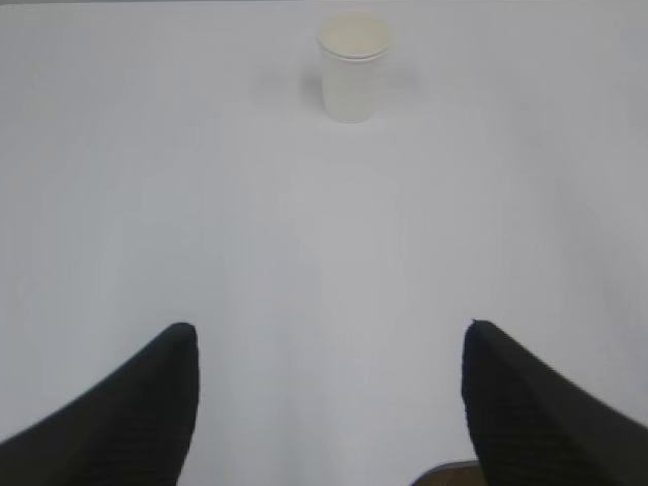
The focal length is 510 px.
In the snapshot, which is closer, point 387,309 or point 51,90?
point 387,309

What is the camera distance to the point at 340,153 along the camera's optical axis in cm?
50.0

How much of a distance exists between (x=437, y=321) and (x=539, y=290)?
0.092 m

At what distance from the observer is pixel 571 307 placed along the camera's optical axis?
408mm

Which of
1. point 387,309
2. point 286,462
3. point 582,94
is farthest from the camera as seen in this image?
point 582,94

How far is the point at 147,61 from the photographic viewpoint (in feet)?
1.878

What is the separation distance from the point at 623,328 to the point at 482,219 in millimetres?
137

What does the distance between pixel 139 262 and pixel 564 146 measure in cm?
42.0

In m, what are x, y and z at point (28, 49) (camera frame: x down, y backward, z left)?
(-0.222, -0.580, 0.338)

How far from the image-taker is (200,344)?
38.0 cm

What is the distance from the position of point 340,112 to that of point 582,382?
0.321m

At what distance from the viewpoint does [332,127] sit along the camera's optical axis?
0.521m

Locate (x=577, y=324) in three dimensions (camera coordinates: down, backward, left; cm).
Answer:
(6.3, -40.0, -19.5)

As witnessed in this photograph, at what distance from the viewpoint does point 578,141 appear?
520 millimetres

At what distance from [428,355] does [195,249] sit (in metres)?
0.206

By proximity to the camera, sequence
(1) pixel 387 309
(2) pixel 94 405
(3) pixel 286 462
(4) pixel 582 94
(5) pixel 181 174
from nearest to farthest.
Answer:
1. (2) pixel 94 405
2. (3) pixel 286 462
3. (1) pixel 387 309
4. (5) pixel 181 174
5. (4) pixel 582 94

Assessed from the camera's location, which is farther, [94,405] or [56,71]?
[56,71]

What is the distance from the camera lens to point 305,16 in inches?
24.97

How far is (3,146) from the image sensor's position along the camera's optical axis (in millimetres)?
490

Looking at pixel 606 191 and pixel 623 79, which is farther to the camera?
pixel 623 79

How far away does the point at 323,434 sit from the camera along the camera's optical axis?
1.135ft

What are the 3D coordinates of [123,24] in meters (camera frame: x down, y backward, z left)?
(-0.265, -0.613, 0.243)

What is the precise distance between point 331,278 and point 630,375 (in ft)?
0.754
